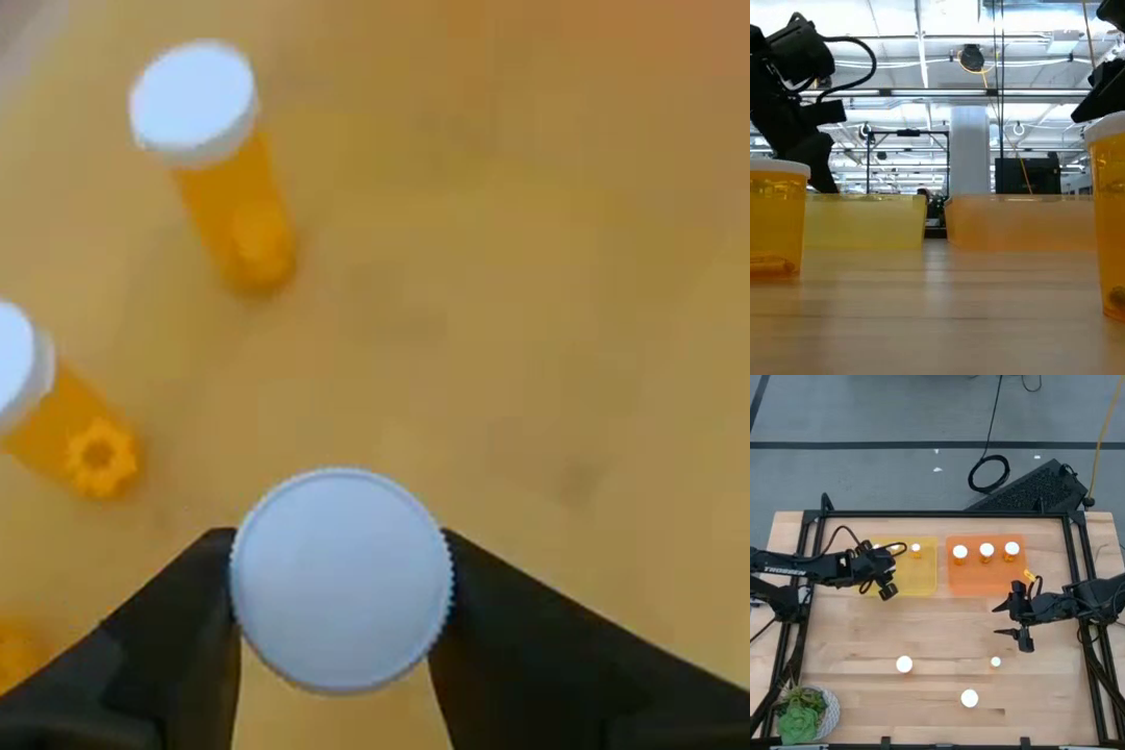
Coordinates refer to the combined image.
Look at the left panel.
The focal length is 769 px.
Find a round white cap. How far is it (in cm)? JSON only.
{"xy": [339, 580], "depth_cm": 9.0}
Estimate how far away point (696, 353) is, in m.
0.177
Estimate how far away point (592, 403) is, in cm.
17.8
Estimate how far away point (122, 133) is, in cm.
23.8
